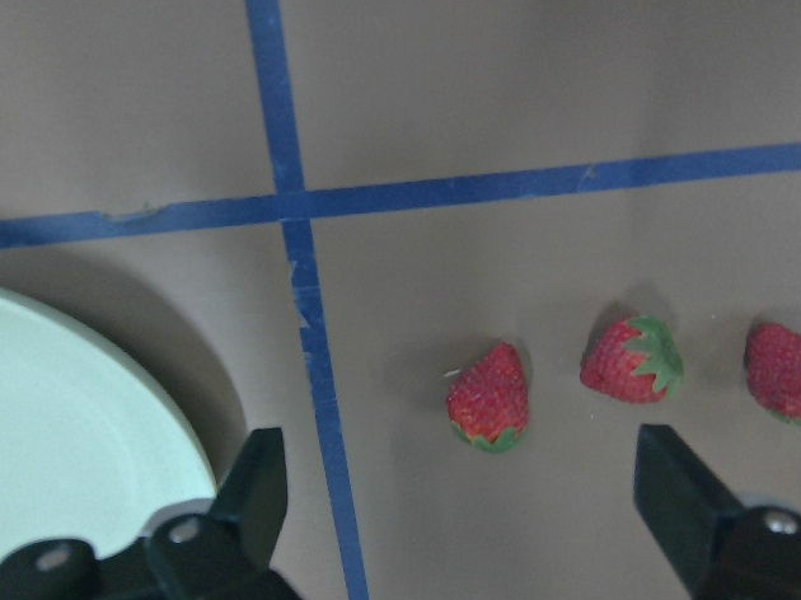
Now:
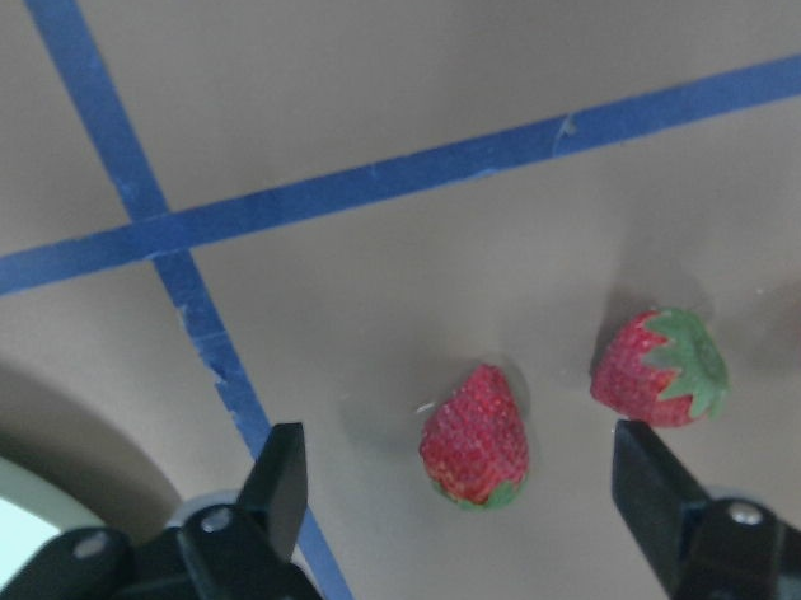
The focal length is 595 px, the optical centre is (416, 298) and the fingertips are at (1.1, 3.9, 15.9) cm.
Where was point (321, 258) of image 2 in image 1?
[401, 241]
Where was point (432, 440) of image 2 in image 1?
[460, 390]
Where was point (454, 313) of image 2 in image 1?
[488, 299]
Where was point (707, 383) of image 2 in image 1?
[667, 368]
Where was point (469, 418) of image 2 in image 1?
[490, 377]
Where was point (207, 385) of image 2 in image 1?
[294, 328]
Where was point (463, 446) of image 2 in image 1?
[484, 395]
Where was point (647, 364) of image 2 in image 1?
[626, 348]
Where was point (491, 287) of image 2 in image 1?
[519, 284]
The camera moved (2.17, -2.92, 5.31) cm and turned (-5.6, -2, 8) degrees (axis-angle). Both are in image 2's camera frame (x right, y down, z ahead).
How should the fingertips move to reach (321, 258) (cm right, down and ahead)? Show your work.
Same point in image 1: (401, 241)
Lens distortion: small
Corrected for the turn = (401, 241) rotated by (5.6, 2, -8) degrees = (410, 183)
Disparity in x = 410 - 321 = 89 px
Pixels from centre = 410 - 416 = -6 px
Depth = (focal length × move right - pixels from centre × move ahead) / disparity = (595 × 2.17 - (-6) × 5.31) / 89 = (1291.15 - (-31.86)) / 89 = 1323.01 / 89 = 14.9 cm
Right of the camera = (x - centre x) × depth / focal length = (321 - 416) × 14.9 / 595 = -2.4 cm
Down from the camera = (y - centre y) × depth / focal length = (258 - 298) × 14.9 / 595 = -1.0 cm
From the fingertips = (right, down, depth) - fingertips = (-2.4, -1.0, 14.9) - (1.1, 3.9, 15.9) = (-3.5, -4.9, -1.0) cm
Would closing now pinch that exact spot? no
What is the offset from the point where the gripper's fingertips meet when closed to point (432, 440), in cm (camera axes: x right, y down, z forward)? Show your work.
Same point in image 1: (460, 390)
Lens distortion: small
Corrected for the turn = (460, 390) rotated by (5.6, 2, -8) degrees = (489, 323)
Disparity in y = 323 - 440 = -117 px
Pixels from centre = 323 - 298 = 25 px
Depth = (focal length × move down - pixels from centre × move ahead) / disparity = (595 × (-2.92) - 25 × 5.31) / (-117) = (-1737.4 - 132.75) / (-117) = -1870.15 / (-117) = 16.0 cm
Right of the camera = (x - centre x) × depth / focal length = (432 - 416) × 16.0 / 595 = 0.4 cm
Down from the camera = (y - centre y) × depth / focal length = (440 - 298) × 16.0 / 595 = 3.8 cm
From the fingertips = (right, down, depth) - fingertips = (0.4, 3.8, 16.0) - (1.1, 3.9, 15.9) = (-0.7, -0.1, 0.1) cm
Would closing now pinch that exact spot? yes
